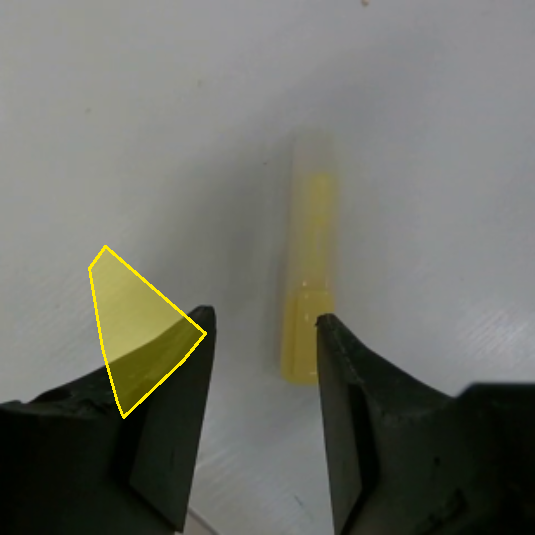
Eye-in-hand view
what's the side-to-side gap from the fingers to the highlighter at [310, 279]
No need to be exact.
20 millimetres right

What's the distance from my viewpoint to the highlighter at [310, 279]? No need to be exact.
211 millimetres

